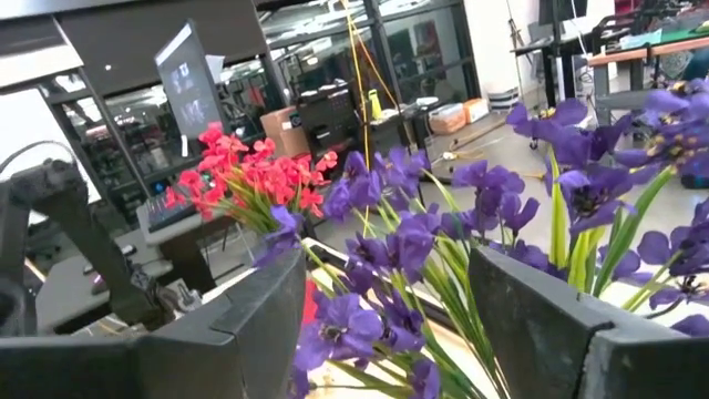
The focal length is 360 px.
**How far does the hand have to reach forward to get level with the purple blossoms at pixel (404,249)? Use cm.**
9 cm more.

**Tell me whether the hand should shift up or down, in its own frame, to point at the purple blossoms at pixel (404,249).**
It's down.

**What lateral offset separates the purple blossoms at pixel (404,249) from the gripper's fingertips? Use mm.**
Looks like 14 mm right.

